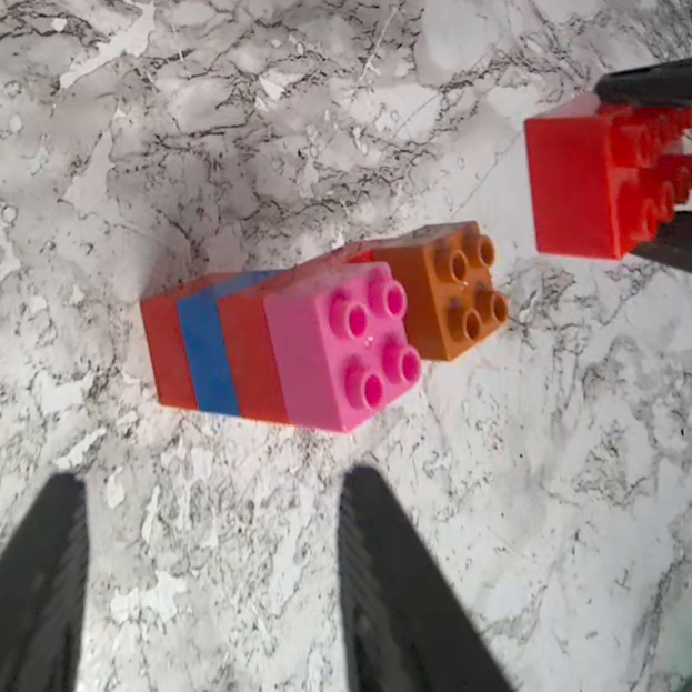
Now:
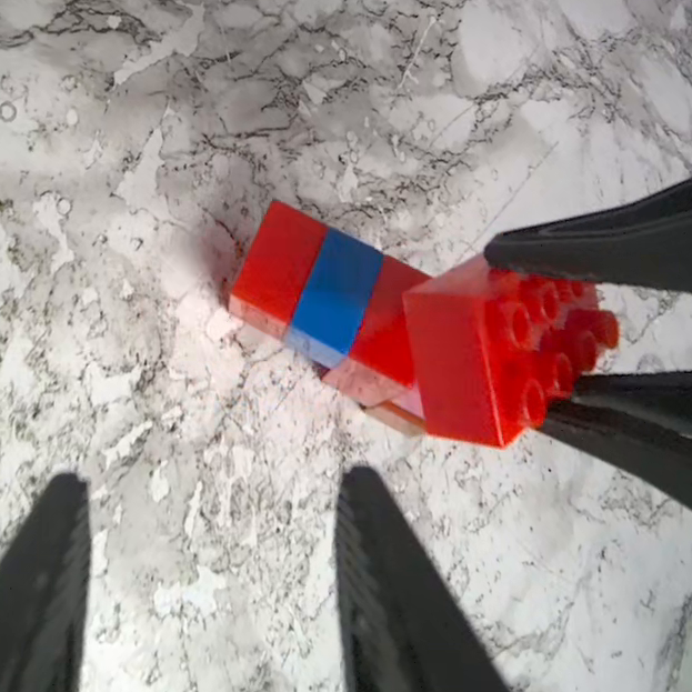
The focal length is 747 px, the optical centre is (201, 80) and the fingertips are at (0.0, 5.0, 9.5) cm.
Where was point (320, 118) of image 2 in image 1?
[278, 113]
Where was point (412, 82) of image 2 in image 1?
[374, 74]
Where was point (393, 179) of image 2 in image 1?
[355, 172]
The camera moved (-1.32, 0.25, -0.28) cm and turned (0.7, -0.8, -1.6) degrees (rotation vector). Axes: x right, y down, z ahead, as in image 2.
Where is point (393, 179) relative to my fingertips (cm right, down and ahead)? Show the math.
Match in image 1: (355, 172)
Lens distortion: small
Corrected for the turn = (355, 172) rotated by (-0.7, 0.8, 1.6) degrees = (363, 186)
Disparity in x = 363 − 393 = -30 px
Pixels from centre = 363 − 201 = 162 px
Depth = (focal length × move right − pixels from centre × move ahead) ÷ disparity = (747 × (-1.32) − 162 × (-0.28)) ÷ (-30) = (-986.04 − (-45.36)) ÷ (-30) = -940.68 ÷ (-30) = 31.4 cm
Right of the camera ≈ 8.1 cm
Down from the camera ≈ 3.9 cm
From the fingertips = (right, down, depth) − fingertips = (8.1, 3.9, 31.4) − (0.0, 5.0, 9.5) = (8.1, -1.1, 21.9) cm
Between the fingers? no
